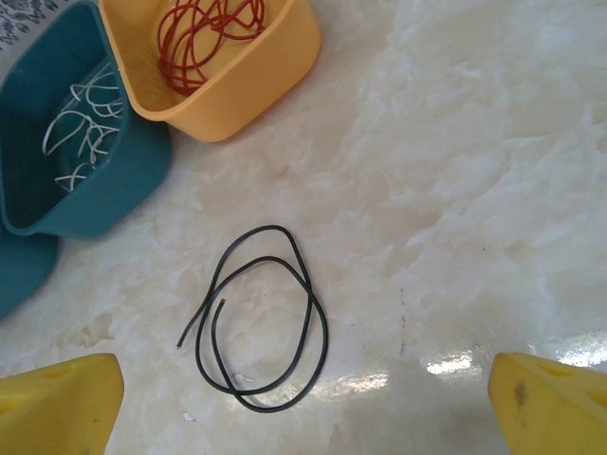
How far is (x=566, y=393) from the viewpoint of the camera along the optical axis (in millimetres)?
69

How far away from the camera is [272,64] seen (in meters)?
0.270

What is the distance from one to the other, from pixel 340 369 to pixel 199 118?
204 mm

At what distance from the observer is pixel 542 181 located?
208mm

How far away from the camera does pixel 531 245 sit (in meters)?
0.202

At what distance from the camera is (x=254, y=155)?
0.308 meters

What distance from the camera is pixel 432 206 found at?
9.13 inches

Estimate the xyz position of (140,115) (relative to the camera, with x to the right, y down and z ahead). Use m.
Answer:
(-0.124, -0.089, 0.282)

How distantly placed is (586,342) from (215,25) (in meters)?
0.370

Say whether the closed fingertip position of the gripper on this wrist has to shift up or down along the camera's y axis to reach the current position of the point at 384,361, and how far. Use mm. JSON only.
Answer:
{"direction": "down", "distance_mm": 41}

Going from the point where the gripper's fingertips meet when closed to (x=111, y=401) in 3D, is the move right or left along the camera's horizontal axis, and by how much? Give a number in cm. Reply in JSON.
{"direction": "left", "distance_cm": 4.7}

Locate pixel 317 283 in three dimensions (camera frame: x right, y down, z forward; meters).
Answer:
(0.009, 0.035, 0.252)

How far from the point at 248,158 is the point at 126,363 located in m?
0.197

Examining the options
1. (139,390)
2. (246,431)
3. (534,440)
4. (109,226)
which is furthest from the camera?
(109,226)

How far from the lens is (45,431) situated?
67 millimetres

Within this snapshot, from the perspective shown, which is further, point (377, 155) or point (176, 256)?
point (176, 256)

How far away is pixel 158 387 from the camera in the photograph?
0.285 meters

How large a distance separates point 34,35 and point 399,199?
571mm

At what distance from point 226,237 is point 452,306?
17.4cm

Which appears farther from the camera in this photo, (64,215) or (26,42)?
(26,42)

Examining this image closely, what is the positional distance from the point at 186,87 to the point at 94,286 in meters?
0.210

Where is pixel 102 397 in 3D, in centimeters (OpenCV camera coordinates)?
(-4.7, 3.9, 8.6)

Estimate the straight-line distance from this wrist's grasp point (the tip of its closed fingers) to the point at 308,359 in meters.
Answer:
0.153

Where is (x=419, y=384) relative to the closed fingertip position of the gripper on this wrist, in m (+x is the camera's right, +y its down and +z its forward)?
(0.064, 0.050, 0.114)

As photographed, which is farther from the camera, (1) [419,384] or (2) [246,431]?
(2) [246,431]

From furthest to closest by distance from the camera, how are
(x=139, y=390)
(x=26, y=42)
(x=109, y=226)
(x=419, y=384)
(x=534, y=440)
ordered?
(x=26, y=42) → (x=109, y=226) → (x=139, y=390) → (x=419, y=384) → (x=534, y=440)

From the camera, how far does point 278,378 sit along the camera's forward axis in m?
0.245
